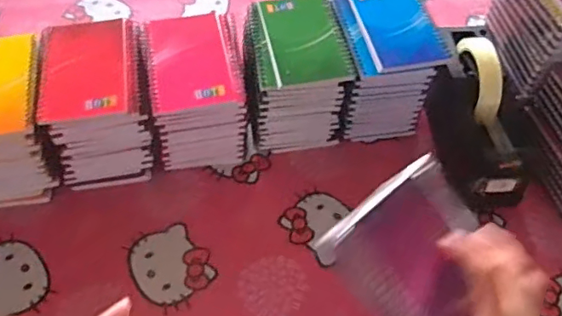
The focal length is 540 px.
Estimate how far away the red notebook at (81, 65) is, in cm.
54.7
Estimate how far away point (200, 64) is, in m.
0.56
